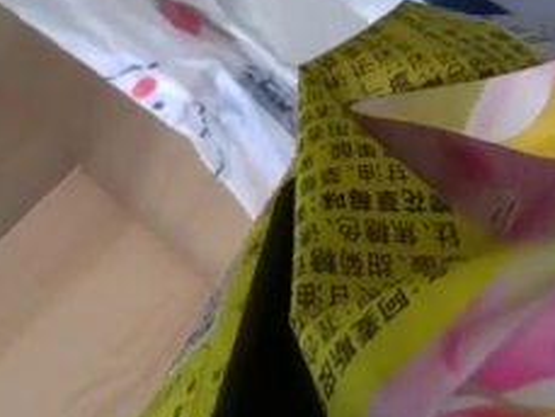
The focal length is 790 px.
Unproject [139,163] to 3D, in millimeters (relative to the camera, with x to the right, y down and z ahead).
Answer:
(-116, -38, 669)

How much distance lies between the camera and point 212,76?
0.41 metres

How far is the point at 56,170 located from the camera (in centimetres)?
74.8

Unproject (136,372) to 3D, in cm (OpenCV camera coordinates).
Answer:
(-13.4, 15.6, 74.9)

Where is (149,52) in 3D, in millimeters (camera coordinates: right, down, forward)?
(-60, -73, 374)

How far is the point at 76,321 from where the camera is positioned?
73.9 centimetres

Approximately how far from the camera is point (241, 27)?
38.6 centimetres

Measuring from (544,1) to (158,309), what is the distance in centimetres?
61.9

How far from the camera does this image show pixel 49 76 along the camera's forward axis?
2.212 ft

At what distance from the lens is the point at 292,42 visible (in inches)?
14.71

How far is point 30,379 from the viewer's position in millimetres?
713

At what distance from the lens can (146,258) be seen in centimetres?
77.6

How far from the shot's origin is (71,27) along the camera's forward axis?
338 mm
